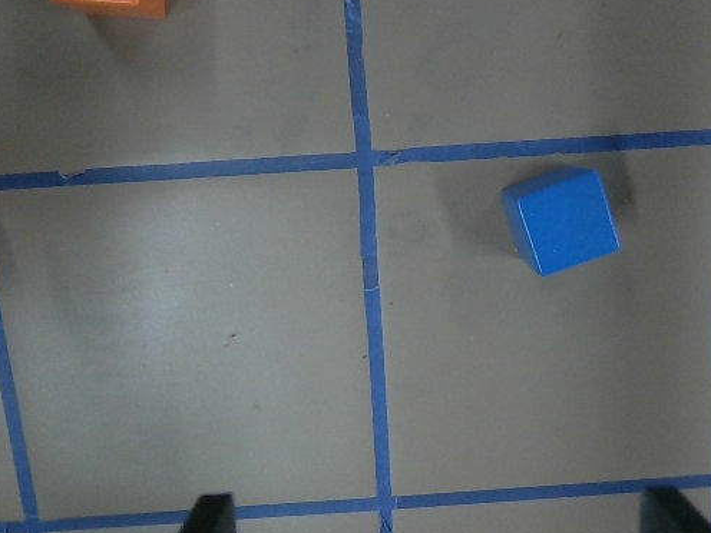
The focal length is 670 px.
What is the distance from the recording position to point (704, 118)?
0.41 meters

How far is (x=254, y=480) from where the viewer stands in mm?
464

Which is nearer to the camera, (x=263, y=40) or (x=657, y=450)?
(x=263, y=40)

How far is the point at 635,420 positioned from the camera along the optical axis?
0.45 metres

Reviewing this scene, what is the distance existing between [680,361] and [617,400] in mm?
49

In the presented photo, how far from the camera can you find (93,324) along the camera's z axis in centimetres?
44.2

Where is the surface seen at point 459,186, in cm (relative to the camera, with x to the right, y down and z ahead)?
(6.6, -5.0, 42.0)

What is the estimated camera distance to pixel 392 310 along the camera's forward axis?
437 mm

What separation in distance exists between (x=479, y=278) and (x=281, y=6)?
20.8 centimetres

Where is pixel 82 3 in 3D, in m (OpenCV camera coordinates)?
(-0.145, -0.140, 0.360)

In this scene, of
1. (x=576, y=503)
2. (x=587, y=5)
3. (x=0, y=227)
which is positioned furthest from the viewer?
(x=576, y=503)

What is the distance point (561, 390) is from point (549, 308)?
5.8 centimetres

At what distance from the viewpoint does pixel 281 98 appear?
41.1 centimetres

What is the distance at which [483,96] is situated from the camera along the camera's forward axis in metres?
0.41

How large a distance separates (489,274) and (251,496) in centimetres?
22.5

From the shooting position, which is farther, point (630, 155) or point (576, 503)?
point (576, 503)

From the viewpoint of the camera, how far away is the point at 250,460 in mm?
461

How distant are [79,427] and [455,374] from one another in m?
0.26

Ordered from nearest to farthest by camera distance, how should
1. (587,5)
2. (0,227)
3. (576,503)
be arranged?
(587,5) < (0,227) < (576,503)

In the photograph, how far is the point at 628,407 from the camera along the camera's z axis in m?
0.45

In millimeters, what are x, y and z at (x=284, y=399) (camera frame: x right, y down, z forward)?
(-48, 89, 451)

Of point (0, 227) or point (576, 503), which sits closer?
point (0, 227)

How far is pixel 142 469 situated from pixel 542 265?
0.986ft
